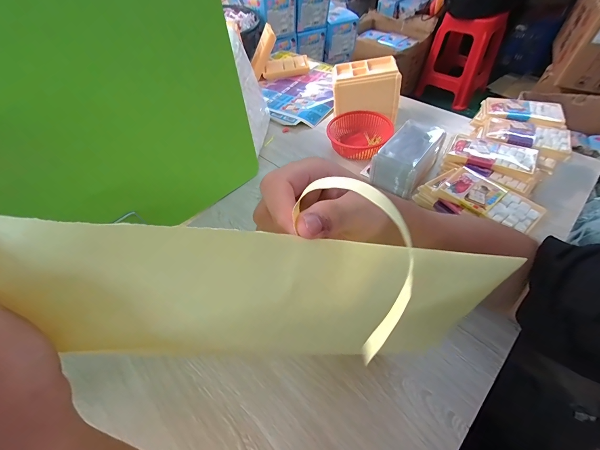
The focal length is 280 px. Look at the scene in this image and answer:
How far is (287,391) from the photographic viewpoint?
33.7 centimetres

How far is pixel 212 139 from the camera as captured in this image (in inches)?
22.25

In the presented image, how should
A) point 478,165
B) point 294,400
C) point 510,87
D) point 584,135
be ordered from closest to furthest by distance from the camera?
point 294,400
point 478,165
point 584,135
point 510,87

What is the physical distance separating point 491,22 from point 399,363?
219.3 cm

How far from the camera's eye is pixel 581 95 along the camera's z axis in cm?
122.7

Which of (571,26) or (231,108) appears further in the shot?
(571,26)

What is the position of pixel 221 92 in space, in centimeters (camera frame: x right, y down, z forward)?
(-14.0, -23.6, 49.0)

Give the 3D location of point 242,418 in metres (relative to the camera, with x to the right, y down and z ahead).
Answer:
(-0.068, 0.229, 0.326)

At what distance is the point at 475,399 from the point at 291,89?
80.8 centimetres

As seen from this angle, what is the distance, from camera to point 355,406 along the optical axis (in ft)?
1.054

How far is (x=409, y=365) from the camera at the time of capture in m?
0.342

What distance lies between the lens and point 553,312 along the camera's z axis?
0.268 metres

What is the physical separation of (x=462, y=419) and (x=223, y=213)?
1.516 ft

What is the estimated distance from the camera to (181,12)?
1.435 ft

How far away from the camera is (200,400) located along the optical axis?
340mm

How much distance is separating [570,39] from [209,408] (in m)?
2.066

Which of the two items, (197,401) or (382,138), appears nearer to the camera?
(197,401)

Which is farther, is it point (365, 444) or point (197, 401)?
point (197, 401)

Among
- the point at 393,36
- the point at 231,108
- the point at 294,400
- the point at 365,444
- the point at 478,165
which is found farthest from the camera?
the point at 393,36

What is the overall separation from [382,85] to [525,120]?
0.891 ft

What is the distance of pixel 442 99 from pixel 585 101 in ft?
3.523

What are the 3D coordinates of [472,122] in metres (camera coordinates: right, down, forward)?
(0.349, -0.208, 0.559)

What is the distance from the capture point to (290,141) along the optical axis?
2.127 ft
